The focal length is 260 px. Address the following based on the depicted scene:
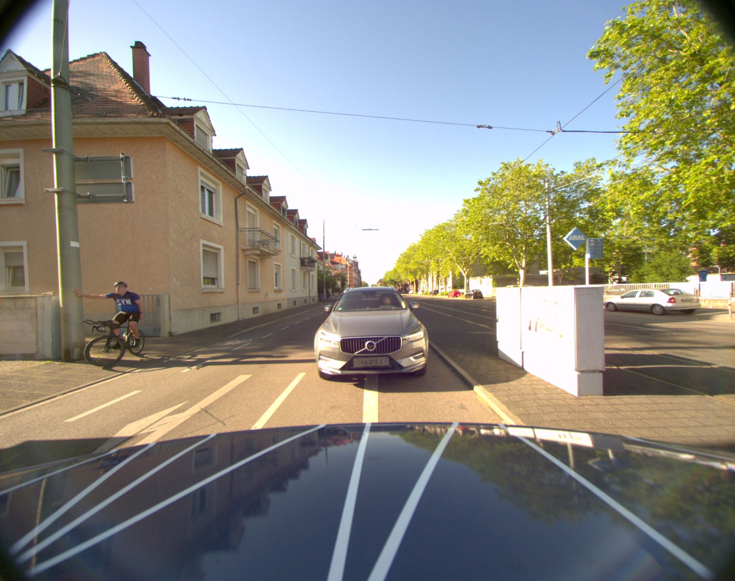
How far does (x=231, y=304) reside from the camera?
1339 centimetres

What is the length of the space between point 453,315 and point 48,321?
15108 millimetres

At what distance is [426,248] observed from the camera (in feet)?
191

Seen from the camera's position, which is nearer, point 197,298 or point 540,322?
point 540,322

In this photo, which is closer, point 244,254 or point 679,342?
point 679,342

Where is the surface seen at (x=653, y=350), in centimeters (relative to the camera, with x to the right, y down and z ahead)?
(659, 132, 597)

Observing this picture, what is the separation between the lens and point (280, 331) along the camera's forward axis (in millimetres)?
11424

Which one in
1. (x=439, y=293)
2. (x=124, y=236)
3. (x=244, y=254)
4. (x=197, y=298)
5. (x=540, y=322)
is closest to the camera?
(x=540, y=322)

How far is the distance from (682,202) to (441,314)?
12273mm

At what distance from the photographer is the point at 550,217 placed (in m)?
30.0

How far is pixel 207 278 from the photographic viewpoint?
38.8 ft

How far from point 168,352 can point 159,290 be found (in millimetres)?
2877

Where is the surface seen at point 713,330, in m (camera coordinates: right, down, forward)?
(11.74, 1.27, 8.80)

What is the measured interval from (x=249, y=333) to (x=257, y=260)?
23.5ft

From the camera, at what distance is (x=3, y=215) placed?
9.21 m

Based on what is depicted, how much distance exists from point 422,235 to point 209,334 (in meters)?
56.4

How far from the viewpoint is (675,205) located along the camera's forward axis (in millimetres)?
13058

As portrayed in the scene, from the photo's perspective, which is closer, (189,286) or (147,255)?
(147,255)

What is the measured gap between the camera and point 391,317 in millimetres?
5140

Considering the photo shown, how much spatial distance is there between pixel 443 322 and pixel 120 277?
41.8ft

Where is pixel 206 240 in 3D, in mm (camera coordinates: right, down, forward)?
(-7222, -2339, 11452)

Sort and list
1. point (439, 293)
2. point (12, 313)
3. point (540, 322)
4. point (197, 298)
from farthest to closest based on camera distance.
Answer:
point (439, 293) → point (197, 298) → point (12, 313) → point (540, 322)

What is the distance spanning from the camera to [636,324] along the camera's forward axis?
33.0 feet
